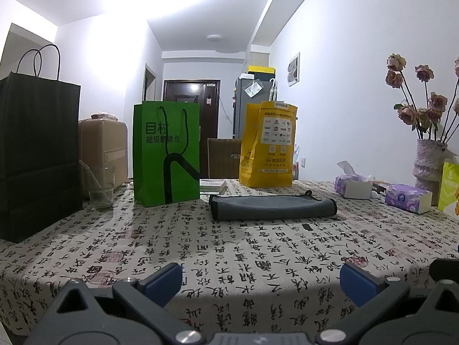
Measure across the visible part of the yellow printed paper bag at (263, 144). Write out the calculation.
Actual span ~ 19.4 cm
Endpoints: (241, 143), (293, 146)
Span in the image = sqrt((293 - 241)**2 + (146 - 143)**2) = 52 px
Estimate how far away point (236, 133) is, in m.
3.440
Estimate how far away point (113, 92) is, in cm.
244.1
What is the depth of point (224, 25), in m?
3.076
